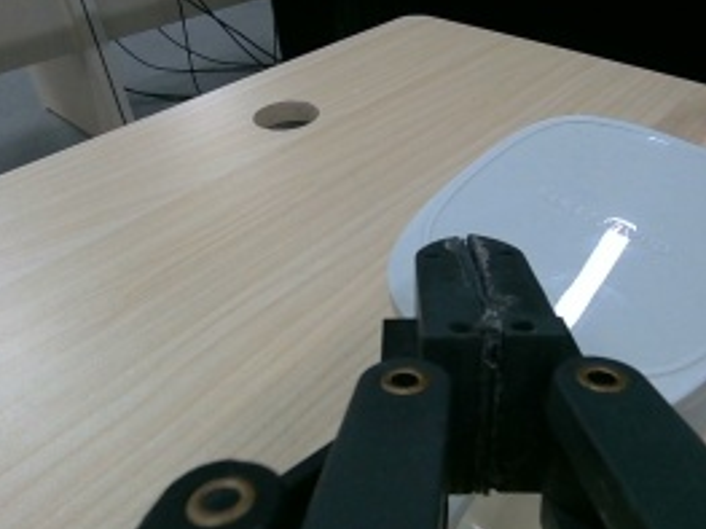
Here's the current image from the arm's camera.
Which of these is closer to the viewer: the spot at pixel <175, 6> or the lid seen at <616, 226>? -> The closer one is the lid seen at <616, 226>.
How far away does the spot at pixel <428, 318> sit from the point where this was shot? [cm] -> It's roughly 8.5cm from the lens.
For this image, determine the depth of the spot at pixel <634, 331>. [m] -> I'd say 0.106m.
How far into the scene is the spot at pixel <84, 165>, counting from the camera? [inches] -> Its depth is about 16.0in.
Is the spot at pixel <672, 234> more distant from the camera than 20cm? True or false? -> False.
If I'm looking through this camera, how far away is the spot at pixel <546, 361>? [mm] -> Looks like 78mm.
